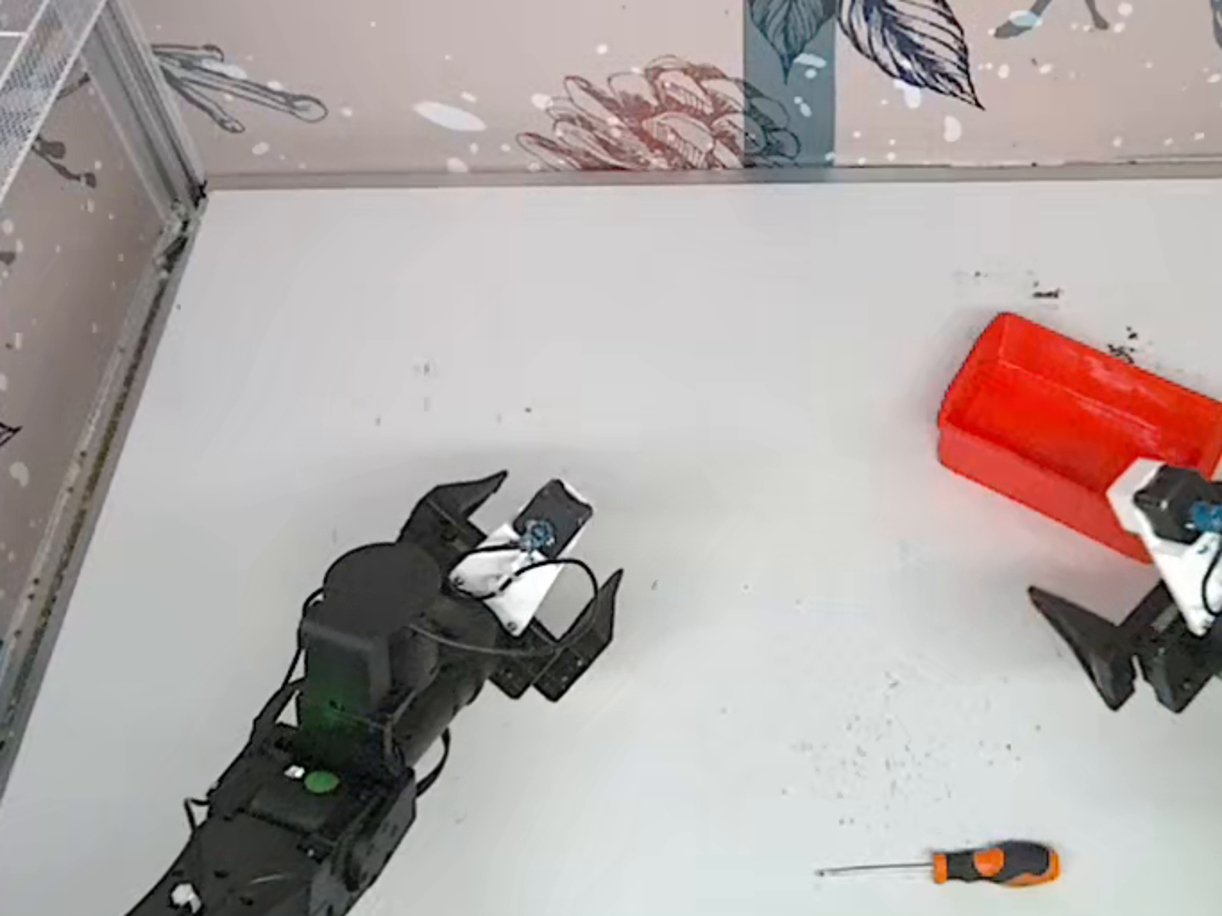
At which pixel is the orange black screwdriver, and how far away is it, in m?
(1008, 861), 0.815 m
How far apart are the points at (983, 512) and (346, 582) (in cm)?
52.4
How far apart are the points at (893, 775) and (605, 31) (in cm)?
66.9
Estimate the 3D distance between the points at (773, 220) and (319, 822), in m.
0.761
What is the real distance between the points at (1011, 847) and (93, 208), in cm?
90.3
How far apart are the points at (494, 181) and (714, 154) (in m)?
0.215
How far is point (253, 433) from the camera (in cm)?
106.7
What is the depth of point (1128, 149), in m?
1.268
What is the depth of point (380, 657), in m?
0.632
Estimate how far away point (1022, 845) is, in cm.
83.2
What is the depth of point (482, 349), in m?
1.087
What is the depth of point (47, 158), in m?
1.070
